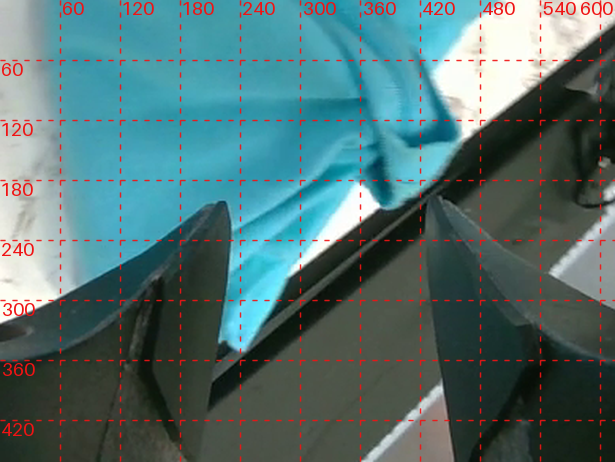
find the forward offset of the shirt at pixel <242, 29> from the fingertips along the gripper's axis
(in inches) The shirt at pixel <242, 29>: 2.4 inches.
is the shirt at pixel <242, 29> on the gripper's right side No
